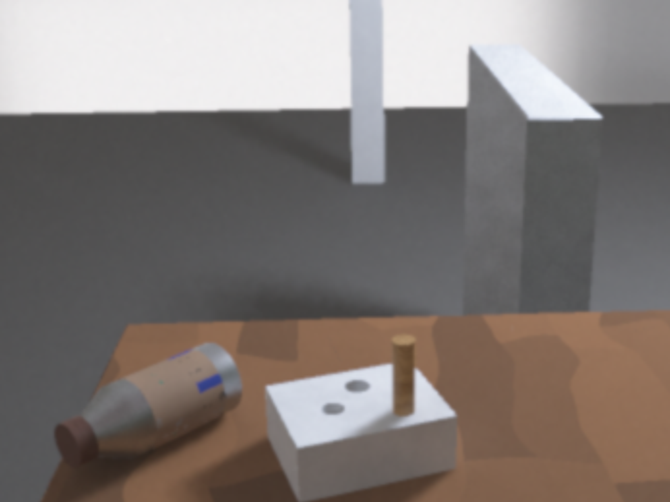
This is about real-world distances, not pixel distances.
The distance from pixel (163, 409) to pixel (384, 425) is 15 centimetres.
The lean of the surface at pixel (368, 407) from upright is 90°.
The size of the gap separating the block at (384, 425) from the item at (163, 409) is 3 centimetres.
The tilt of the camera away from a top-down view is 69°.
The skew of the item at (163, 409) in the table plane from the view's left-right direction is 45°.
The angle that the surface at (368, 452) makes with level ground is 90°.
